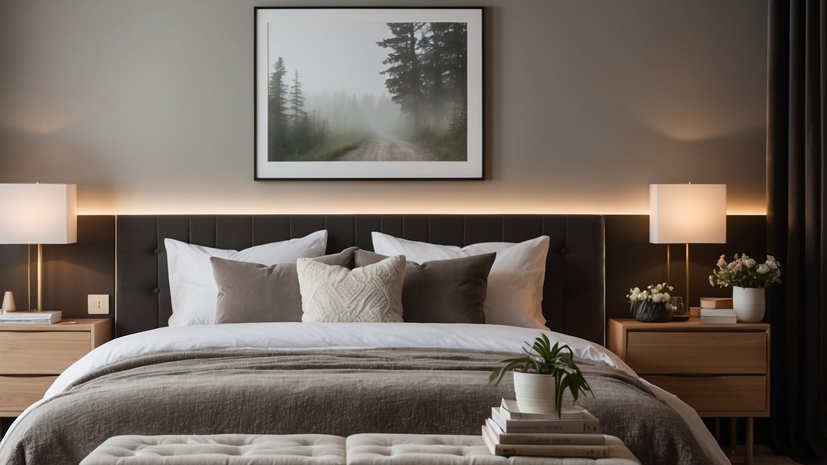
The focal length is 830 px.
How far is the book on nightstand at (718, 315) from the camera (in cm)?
391.0
